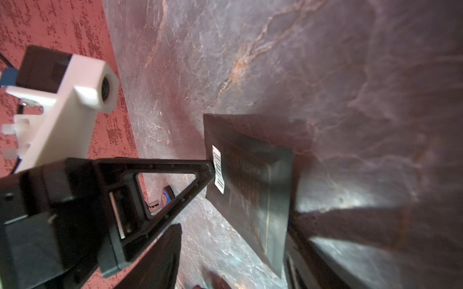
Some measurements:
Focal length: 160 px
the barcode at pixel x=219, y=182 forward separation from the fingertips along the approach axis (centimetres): 4.7
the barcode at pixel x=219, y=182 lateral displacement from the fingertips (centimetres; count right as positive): -0.9
